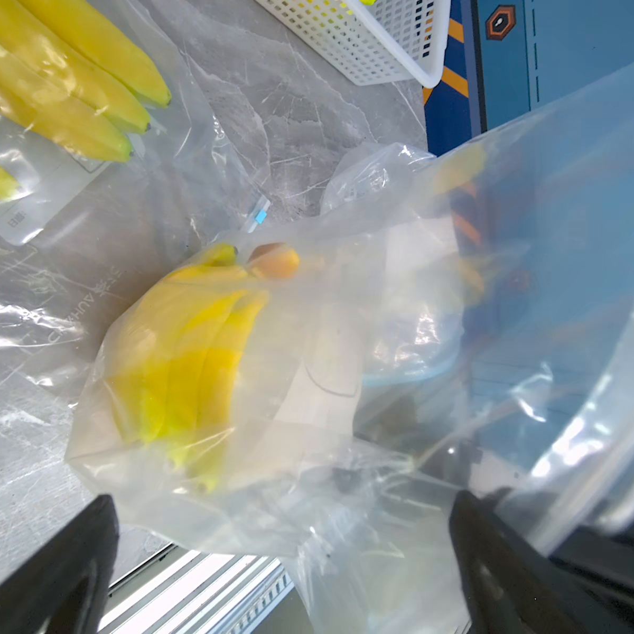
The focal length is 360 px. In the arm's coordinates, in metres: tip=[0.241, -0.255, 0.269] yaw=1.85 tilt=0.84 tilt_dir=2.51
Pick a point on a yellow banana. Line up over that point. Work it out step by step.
Yellow banana: at (31, 34)
Where the gripper would land: (79, 380)
Error right in the image ≈ -0.035 m
Error up in the image ≈ 0.227 m
Image right, in the arm's axes = (cos(yaw), sin(yaw)) = (cos(1.85), sin(1.85)) = (-0.276, 0.961)
Image up, in the arm's axes = (-sin(yaw), cos(yaw)) = (-0.961, -0.276)
Move = error right × image right + error up × image up = -0.035 × (-0.276, 0.961) + 0.227 × (-0.961, -0.276) = (-0.208, -0.096) m
Goal = tip + move = (0.241, -0.255) + (-0.208, -0.096) = (0.033, -0.351) m
Distance to move = √((-0.208)² + (-0.096)²) = 0.229 m
Lined up before the move (within 0.02 m)? 0.229 ≥ 0.02, so no
